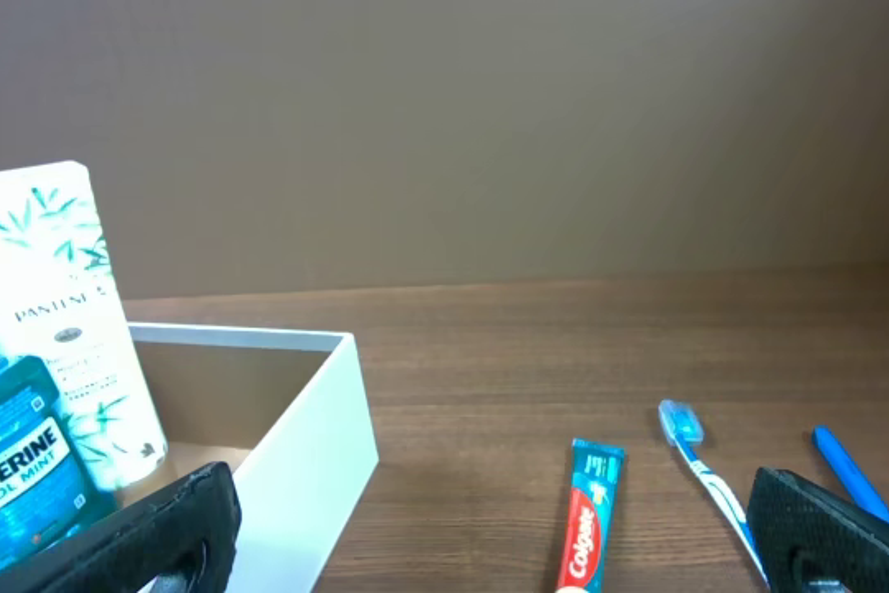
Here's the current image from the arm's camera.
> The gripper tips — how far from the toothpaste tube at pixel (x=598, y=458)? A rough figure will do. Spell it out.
Twenty-seven centimetres.
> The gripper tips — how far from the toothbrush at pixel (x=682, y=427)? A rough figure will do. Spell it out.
Thirty-one centimetres.
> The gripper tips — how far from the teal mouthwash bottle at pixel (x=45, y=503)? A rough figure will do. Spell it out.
Twenty-nine centimetres.
